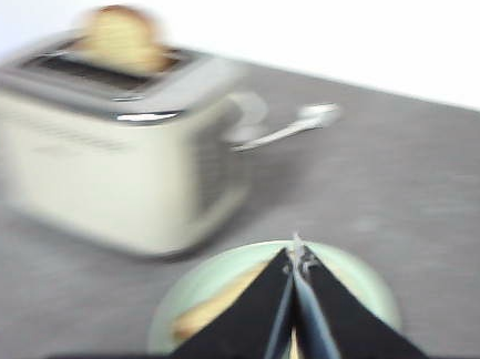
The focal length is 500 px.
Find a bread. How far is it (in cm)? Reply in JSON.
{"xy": [118, 40], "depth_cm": 48.8}
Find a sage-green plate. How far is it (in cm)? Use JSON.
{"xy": [216, 270], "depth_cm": 48.4}
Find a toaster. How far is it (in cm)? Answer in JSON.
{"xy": [128, 160], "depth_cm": 44.8}
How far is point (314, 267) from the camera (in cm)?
11.7
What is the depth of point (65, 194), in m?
0.521
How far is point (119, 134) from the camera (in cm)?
43.6
